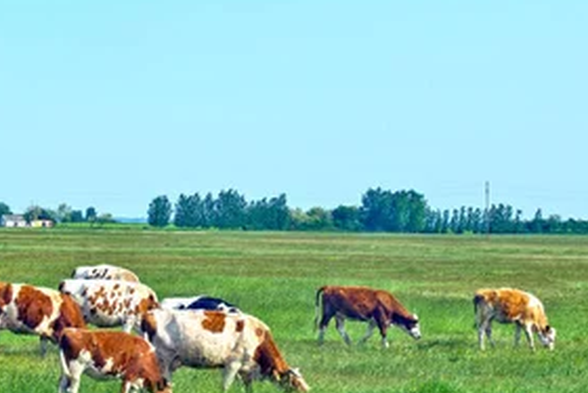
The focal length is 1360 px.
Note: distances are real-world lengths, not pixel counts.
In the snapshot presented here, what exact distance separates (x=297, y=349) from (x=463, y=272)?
4394 centimetres

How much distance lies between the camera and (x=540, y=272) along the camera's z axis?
76.2 metres

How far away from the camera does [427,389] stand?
21.6 meters

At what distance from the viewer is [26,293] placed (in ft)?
92.8

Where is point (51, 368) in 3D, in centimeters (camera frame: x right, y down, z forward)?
(-437, 312, 2494)

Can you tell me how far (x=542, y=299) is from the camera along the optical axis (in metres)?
51.9

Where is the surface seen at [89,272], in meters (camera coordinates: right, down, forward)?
(-5.55, 2.07, 37.58)

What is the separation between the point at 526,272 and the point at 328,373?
5161 cm

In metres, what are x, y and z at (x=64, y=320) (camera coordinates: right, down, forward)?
(-4.68, 2.54, 28.16)

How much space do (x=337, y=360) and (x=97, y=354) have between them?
31.6 feet

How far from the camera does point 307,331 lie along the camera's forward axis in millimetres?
36957

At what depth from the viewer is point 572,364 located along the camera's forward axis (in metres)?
27.1

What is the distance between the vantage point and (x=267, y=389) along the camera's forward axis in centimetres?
2195

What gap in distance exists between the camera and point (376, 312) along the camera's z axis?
114ft

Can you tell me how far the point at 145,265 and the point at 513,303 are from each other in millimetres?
38758

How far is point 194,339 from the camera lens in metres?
21.8

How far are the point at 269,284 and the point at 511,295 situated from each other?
72.3ft

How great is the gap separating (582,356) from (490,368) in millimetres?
3481
